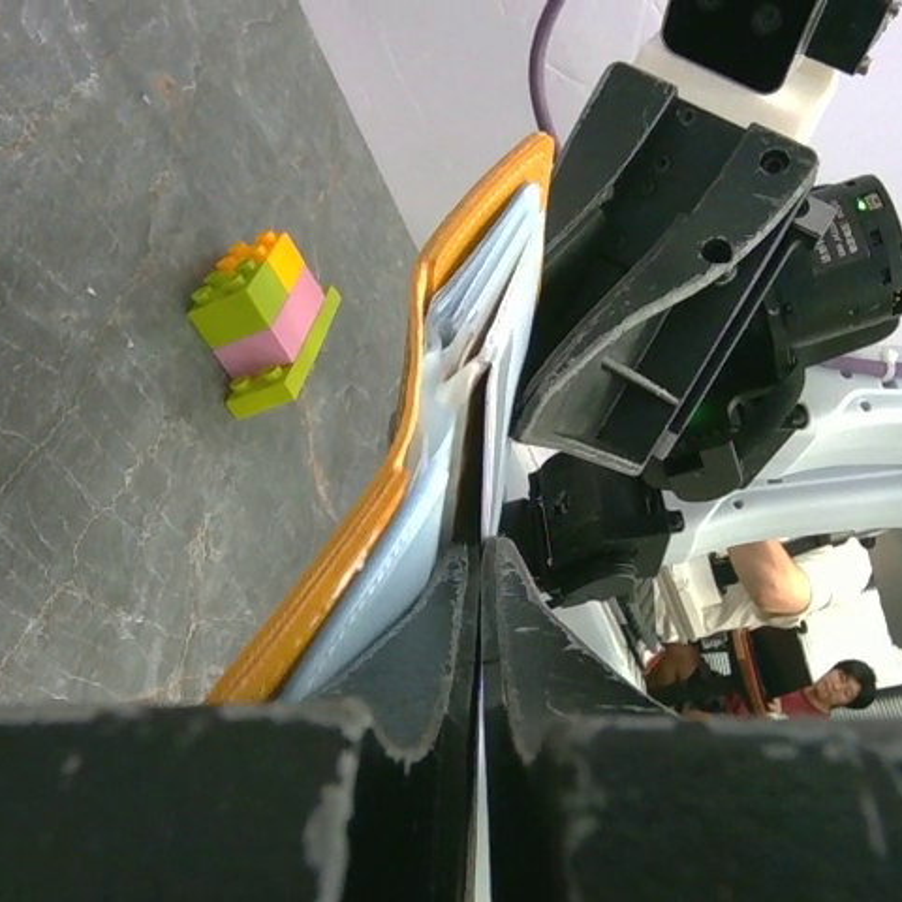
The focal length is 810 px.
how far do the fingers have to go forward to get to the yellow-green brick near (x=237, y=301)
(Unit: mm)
Approx. 189mm
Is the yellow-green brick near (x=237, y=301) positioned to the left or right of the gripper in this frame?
Left
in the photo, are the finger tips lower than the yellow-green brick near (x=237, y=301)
Yes
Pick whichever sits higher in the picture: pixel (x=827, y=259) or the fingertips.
Pixel (x=827, y=259)
